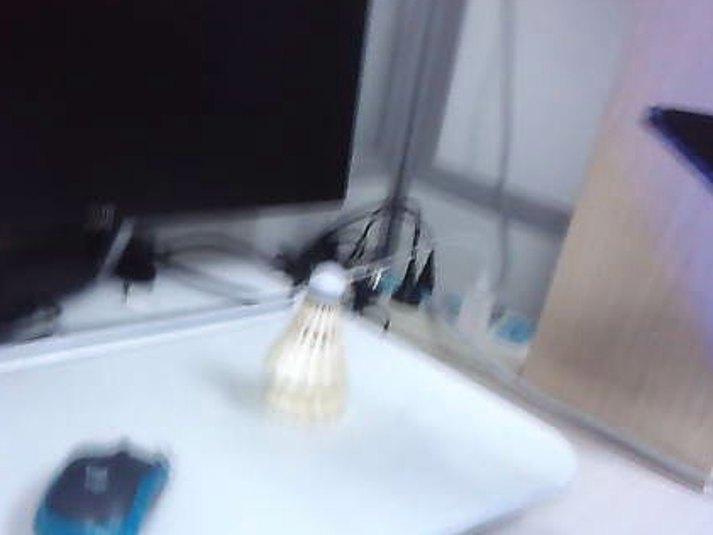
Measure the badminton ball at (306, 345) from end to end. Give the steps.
Real span ~ 9.5 cm
Edge pixels: (305, 420), (307, 290)
Span in pixels = sqrt((307 - 305)**2 + (420 - 290)**2) = 130 px
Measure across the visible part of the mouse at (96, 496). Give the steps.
Real span ~ 5.1 cm
Edge pixels: (58, 475), (141, 522)
Span in pixels = sqrt((141 - 58)**2 + (522 - 475)**2) = 95 px
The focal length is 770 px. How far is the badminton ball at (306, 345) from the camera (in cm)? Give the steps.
Depth = focal length * real span / span in pixels = 770 * 9.5 / 130 = 56.3 cm
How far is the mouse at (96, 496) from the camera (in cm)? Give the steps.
Depth = focal length * real span / span in pixels = 770 * 5.1 / 95 = 41.3 cm
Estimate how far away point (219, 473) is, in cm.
49.5
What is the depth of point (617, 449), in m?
0.728
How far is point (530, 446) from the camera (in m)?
0.591
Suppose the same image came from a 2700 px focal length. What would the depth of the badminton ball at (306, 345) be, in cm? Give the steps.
Depth = focal length * real span / span in pixels = 2700 * 9.5 / 130 = 197.3 cm
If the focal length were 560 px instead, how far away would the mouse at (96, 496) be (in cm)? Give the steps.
Depth = focal length * real span / span in pixels = 560 * 5.1 / 95 = 30.1 cm
